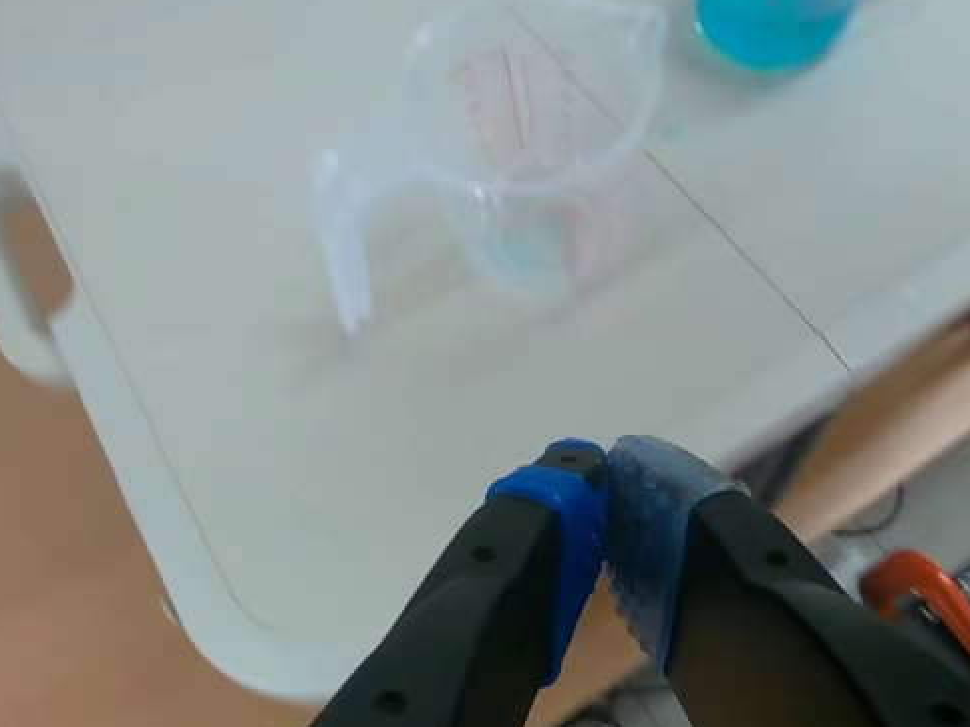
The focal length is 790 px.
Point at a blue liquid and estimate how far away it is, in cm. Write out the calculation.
Pixel: (770, 12)
Edge pixels: (698, 12), (851, 12)
Size in pixels = 851 - 698 = 153 px
Real size ≈ 7.0 cm
Distance from the camera = focal length · real size / size in pixels = 790 · 7.0 / 153 = 36.1 cm
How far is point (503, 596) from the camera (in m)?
0.09
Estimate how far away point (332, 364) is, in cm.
32.9
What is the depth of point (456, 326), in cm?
33.2
